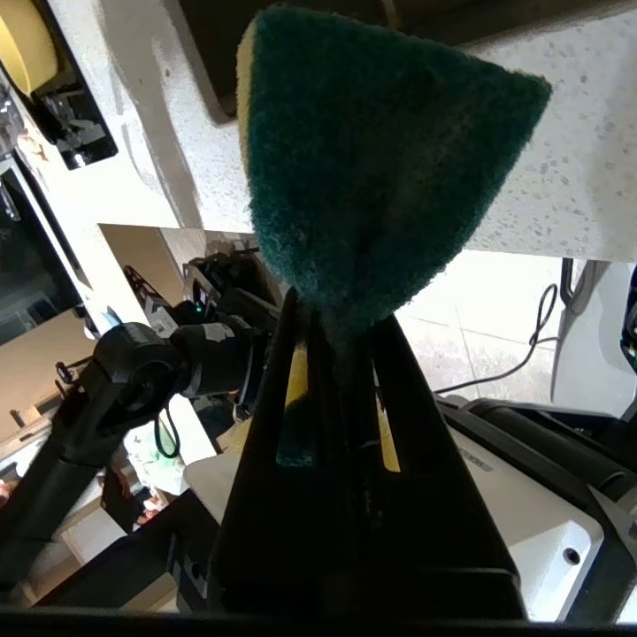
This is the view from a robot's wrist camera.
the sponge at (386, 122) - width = 4.3 centimetres
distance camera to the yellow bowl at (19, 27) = 66.6 centimetres
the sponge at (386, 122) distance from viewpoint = 9.3 centimetres
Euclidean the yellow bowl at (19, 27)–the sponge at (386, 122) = 72.7 centimetres
